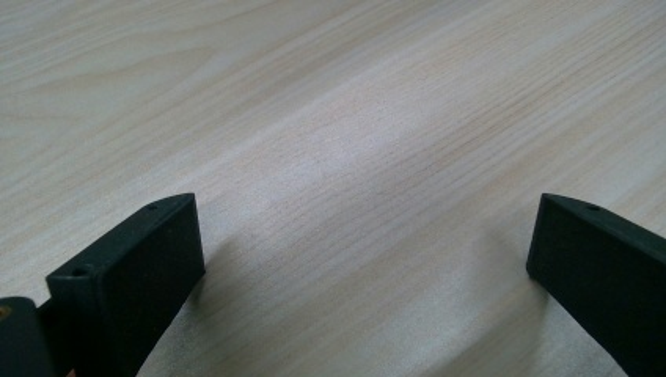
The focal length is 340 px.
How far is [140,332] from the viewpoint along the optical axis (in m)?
0.067

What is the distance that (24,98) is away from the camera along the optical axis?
167 millimetres

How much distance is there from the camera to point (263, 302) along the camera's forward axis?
0.121 meters

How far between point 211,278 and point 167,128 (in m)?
0.077

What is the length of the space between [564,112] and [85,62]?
0.799 ft

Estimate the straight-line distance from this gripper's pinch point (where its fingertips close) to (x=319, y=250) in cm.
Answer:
2.7

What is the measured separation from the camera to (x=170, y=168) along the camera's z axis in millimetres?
147

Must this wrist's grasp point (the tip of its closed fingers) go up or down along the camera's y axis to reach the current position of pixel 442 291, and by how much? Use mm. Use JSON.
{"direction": "down", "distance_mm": 29}

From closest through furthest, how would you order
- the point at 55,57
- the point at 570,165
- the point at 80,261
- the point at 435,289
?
the point at 80,261 → the point at 435,289 → the point at 570,165 → the point at 55,57

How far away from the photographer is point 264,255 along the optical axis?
0.424 feet

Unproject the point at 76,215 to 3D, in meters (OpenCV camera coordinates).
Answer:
(-0.104, 0.011, 0.137)

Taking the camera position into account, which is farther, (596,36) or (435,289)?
(596,36)

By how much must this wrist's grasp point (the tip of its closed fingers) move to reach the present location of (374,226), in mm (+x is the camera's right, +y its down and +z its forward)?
(7, 8, 21)

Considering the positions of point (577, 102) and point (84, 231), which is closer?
point (84, 231)

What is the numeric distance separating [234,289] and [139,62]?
0.441ft

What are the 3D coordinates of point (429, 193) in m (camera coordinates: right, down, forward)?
(0.040, 0.002, 0.141)

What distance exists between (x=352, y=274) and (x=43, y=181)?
0.451 ft

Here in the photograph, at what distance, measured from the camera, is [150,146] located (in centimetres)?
15.3

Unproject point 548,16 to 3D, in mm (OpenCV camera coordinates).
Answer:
(124, -99, 195)

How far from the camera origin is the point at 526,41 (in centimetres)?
18.5

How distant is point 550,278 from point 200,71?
174 millimetres

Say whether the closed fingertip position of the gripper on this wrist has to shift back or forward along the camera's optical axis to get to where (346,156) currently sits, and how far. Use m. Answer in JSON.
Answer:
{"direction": "forward", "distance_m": 0.036}

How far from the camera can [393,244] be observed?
0.131m

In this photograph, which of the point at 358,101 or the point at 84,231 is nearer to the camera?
the point at 84,231

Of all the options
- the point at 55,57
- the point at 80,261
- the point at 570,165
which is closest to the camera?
the point at 80,261

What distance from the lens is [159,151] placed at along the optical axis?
152 mm

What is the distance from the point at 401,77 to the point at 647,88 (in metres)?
0.122
